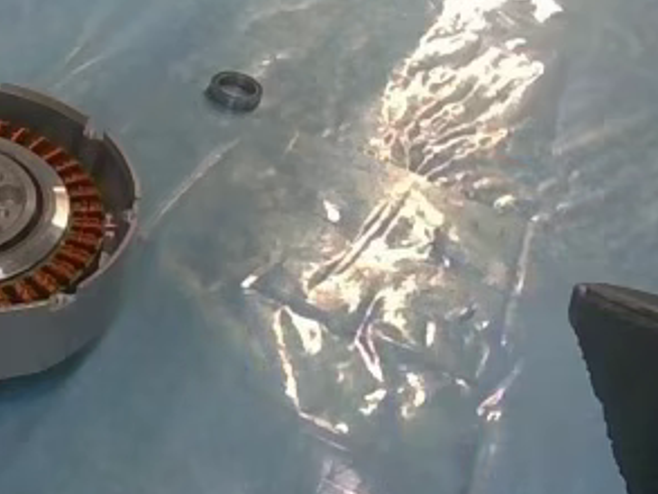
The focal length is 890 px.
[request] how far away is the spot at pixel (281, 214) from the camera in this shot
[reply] about 28.4 cm
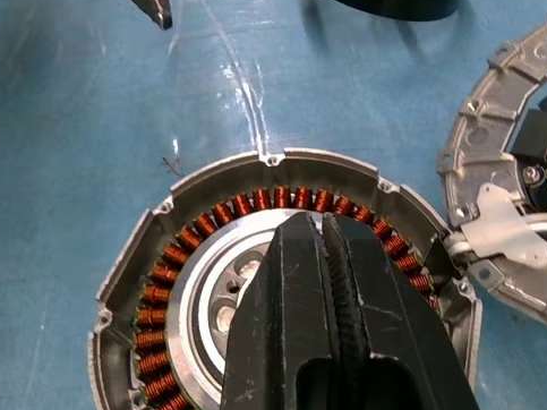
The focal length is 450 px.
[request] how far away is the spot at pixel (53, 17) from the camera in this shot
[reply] about 24.2 cm
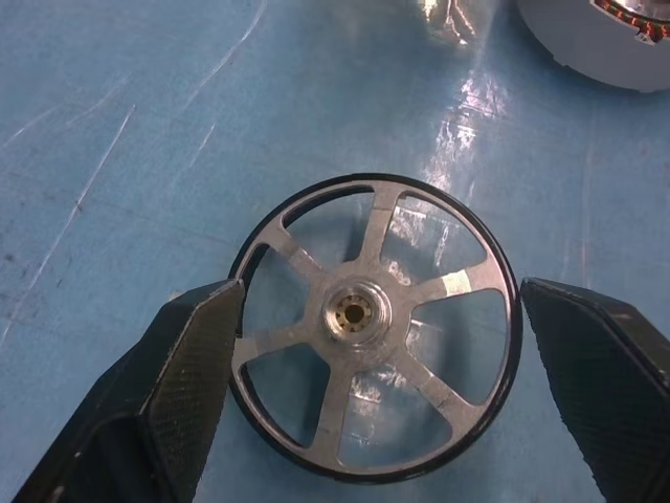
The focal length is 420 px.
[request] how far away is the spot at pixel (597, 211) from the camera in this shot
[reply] about 15.0 cm
